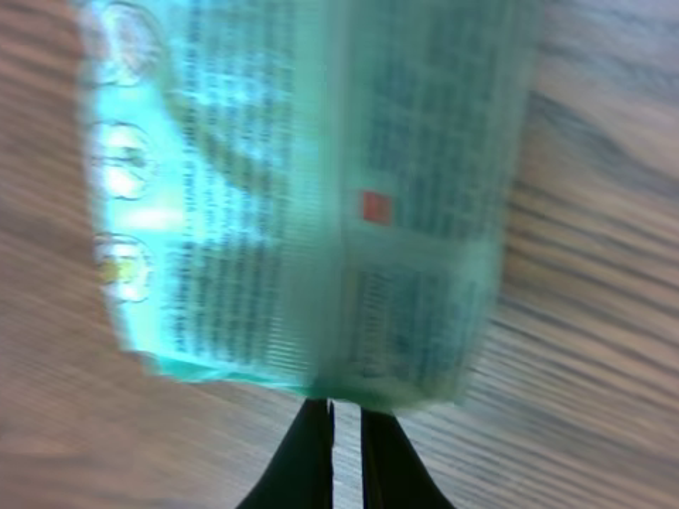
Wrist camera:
<question>Pixel (x=430, y=266) is how far from the camera?</question>
<answer>around 3.2 in</answer>
<question>Pixel (x=91, y=108) is how far from the camera?</question>
<answer>around 4.2 in</answer>
<question>Pixel (x=207, y=231) is how far from the camera?</question>
<answer>around 3.1 in</answer>
<question>Pixel (x=650, y=405) is how far from the camera?</question>
<answer>around 4.0 in</answer>
<question>Pixel (x=173, y=450) is how far from the camera?</question>
<answer>around 6.0 in</answer>
